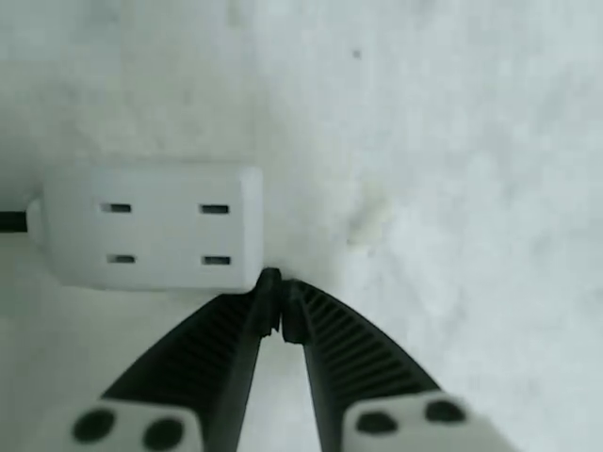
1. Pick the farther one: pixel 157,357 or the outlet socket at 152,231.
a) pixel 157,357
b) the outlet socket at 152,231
b) the outlet socket at 152,231
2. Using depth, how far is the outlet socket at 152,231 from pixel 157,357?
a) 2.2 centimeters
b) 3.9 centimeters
b) 3.9 centimeters
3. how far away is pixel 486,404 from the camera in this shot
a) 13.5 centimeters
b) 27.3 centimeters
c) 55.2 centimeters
a) 13.5 centimeters
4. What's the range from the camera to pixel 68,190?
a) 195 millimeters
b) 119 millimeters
b) 119 millimeters
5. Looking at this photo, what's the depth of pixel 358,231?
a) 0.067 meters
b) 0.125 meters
b) 0.125 meters
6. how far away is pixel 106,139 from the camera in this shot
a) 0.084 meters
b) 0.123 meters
b) 0.123 meters
